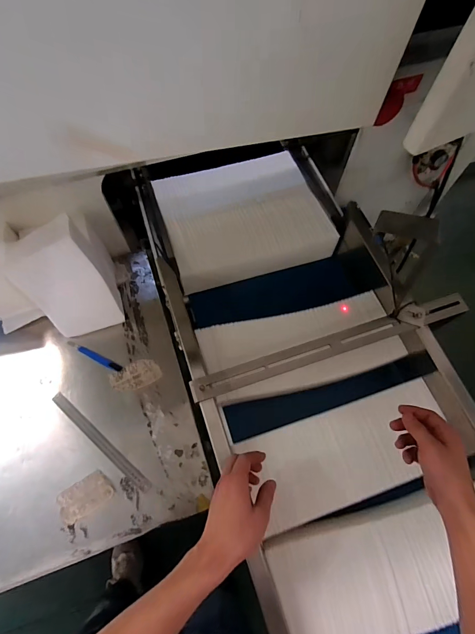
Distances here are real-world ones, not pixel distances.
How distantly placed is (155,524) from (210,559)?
15.26 inches

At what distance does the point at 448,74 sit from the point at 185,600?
0.53 m

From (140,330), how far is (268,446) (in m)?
0.46

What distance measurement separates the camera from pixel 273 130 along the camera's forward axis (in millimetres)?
363

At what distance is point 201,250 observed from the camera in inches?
29.78

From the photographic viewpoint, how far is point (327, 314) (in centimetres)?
69.6

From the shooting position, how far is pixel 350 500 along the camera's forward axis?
558 millimetres

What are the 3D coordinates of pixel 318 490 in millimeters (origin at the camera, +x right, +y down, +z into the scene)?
(144, 308, 572)

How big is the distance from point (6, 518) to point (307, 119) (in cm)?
91.4

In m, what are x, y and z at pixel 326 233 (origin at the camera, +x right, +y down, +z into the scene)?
(0.211, -0.198, 0.763)

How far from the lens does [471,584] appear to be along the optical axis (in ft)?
1.25

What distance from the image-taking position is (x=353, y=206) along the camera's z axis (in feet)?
2.34

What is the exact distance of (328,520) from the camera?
549mm

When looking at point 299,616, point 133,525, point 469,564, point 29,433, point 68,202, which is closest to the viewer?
point 469,564

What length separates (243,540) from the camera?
38.1 centimetres

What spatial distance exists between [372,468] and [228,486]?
309mm

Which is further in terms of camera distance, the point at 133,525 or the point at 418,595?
the point at 133,525

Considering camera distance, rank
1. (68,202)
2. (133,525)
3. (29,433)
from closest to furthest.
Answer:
(133,525) < (68,202) < (29,433)

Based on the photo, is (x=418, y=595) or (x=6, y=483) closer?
(x=418, y=595)

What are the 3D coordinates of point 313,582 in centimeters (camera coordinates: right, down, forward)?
(12.1, 42.1, 51.1)

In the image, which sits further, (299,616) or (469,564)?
(299,616)

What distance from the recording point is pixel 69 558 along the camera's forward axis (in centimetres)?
65.4

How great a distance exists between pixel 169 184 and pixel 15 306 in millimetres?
491
